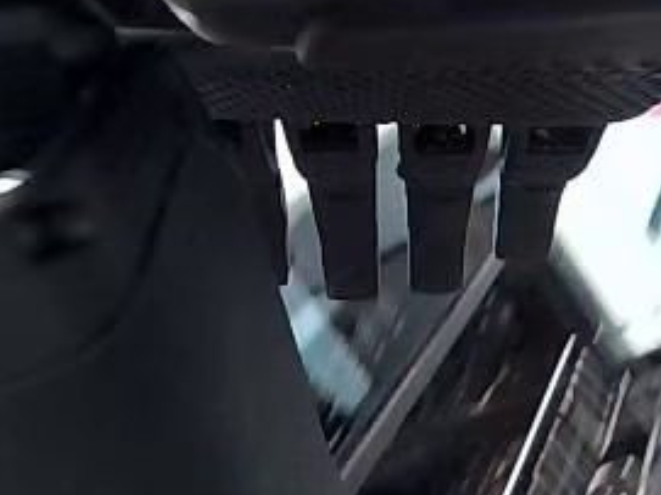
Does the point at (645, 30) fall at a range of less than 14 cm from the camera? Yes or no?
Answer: yes
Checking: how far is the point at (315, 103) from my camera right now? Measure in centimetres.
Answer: 9 cm
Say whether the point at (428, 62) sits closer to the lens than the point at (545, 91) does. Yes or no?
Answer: yes
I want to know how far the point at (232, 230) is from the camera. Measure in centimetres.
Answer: 7 cm
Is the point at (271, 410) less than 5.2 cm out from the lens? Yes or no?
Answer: no
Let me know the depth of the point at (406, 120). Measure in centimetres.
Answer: 9 cm
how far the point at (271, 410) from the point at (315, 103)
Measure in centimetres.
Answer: 3 cm
